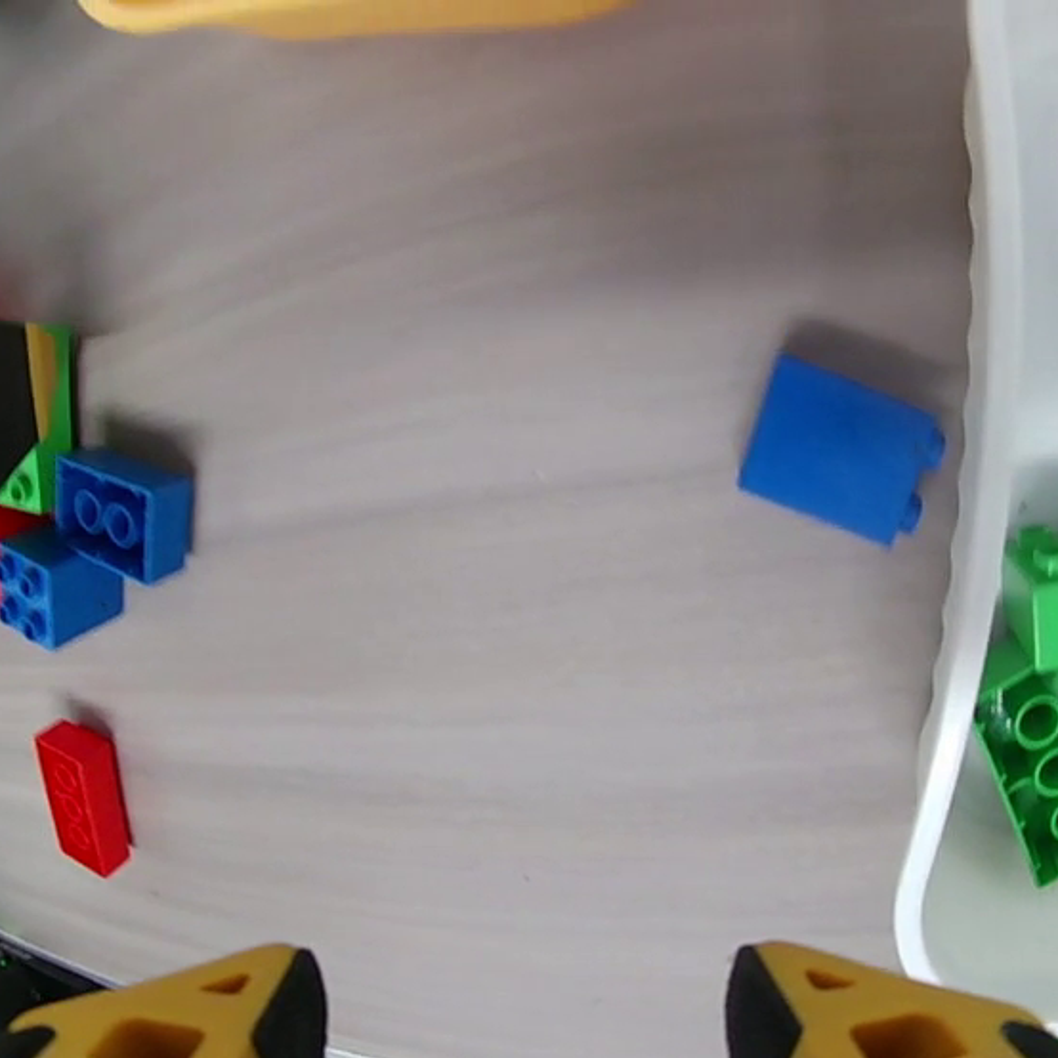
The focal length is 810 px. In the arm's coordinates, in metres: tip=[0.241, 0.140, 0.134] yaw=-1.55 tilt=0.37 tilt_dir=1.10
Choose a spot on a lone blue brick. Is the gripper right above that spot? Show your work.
Lone blue brick: at (841, 449)
Going straight down, the gripper lands at: (709, 643)
Offset right in the picture: about 0.029 m
Offset up in the picture: about 0.053 m
Picture right, in the arm's axes = (cos(yaw), sin(yaw)) = (cos(-1.55), sin(-1.55)) = (0.021, -1.000)
Picture up, in the arm's axes = (-sin(yaw), cos(yaw)) = (1.000, 0.021)
Move = offset right * picture right + offset up * picture up = 0.029 * (0.021, -1.000) + 0.053 * (1.000, 0.021) = (0.054, -0.028) m
New position = tip + move = (0.241, 0.140) + (0.054, -0.028) = (0.295, 0.112) m
Length of the move = sqrt(0.054^2 + (-0.028)^2) = 0.061 m
Lined up (within 0.02 m)? 0.061 >= 0.02, so no
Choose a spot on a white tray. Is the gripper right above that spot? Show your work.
White tray: at (1003, 287)
Going straight down, the gripper lands at: (709, 643)
Offset right in the picture: about 0.052 m
Offset up in the picture: about 0.087 m
Picture right, in the arm's axes = (cos(yaw), sin(yaw)) = (cos(-1.55), sin(-1.55)) = (0.021, -1.000)
Picture up, in the arm's axes = (-sin(yaw), cos(yaw)) = (1.000, 0.021)
Move = offset right * picture right + offset up * picture up = 0.052 * (0.021, -1.000) + 0.087 * (1.000, 0.021) = (0.088, -0.050) m
New position = tip + move = (0.241, 0.140) + (0.088, -0.050) = (0.329, 0.090) m
Length of the move = sqrt(0.088^2 + (-0.050)^2) = 0.101 m
Lined up (within 0.02 m)? 0.101 >= 0.02, so no
